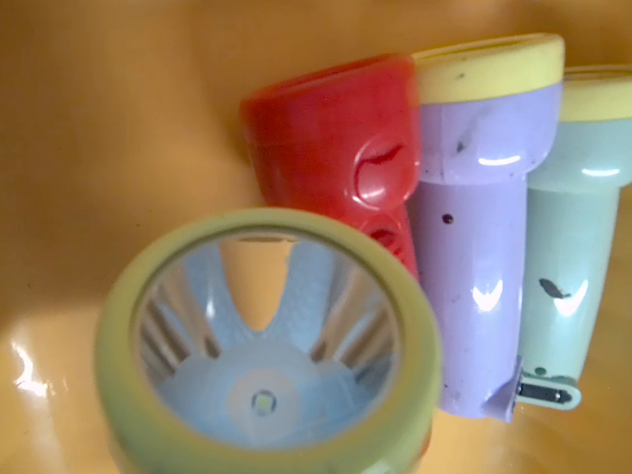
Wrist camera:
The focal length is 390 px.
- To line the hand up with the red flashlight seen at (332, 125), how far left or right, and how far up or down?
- Right: 1.6 cm, up: 6.6 cm
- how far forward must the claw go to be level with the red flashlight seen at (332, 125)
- Approximately 2.4 cm
